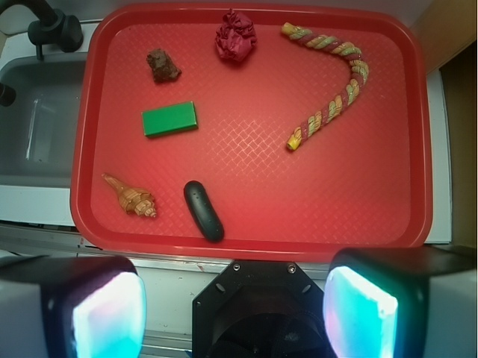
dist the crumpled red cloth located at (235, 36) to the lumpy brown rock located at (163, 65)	3.4 inches.
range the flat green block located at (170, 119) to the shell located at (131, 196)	3.8 inches.
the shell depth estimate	10.2 inches.
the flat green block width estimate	1.2 inches.
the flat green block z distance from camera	10.9 inches.
